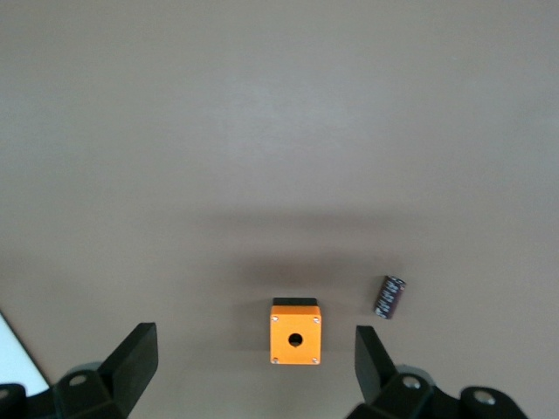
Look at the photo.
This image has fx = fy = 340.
Input: distance camera the spot at <104, 106>
(in cm) No need to be exact. Answer in JSON.
Output: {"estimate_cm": 50}
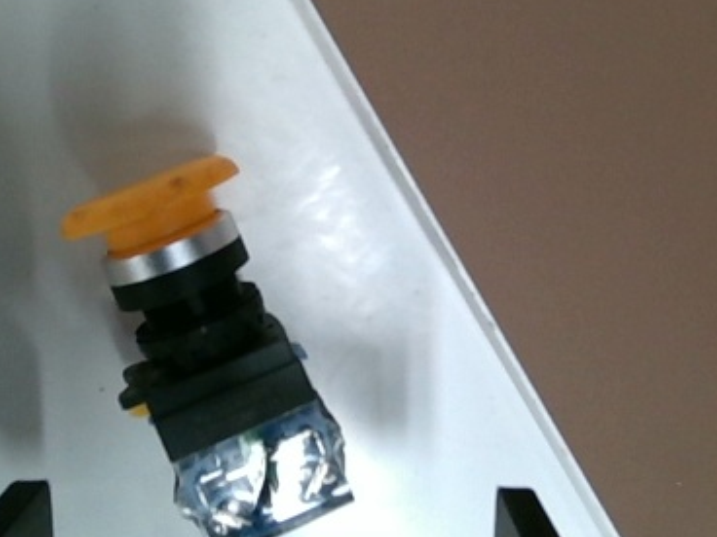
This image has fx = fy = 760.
Input: distance camera the spot at <170, 246>
(in cm) No need to be exact. Answer in JSON.
Output: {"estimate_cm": 16}
